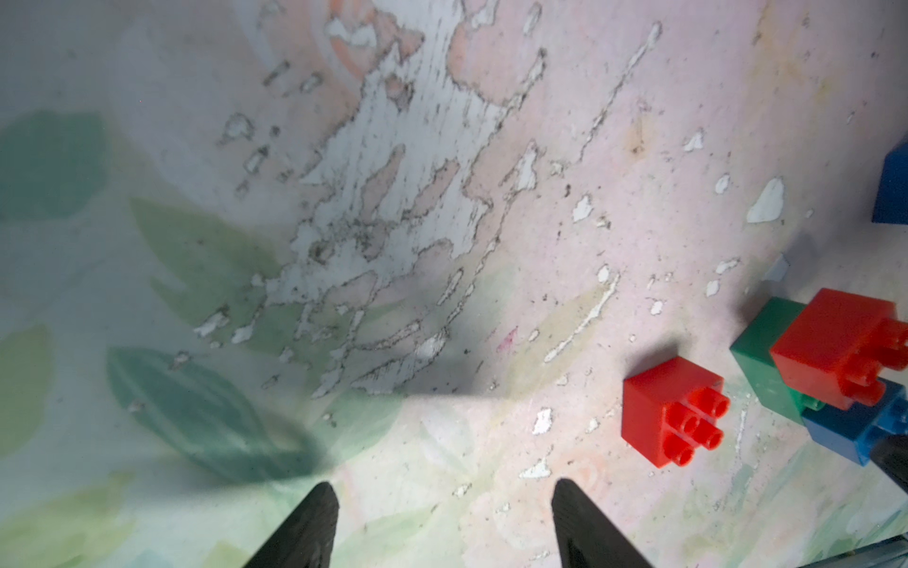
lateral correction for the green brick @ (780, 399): right
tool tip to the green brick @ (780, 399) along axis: 5.6 cm
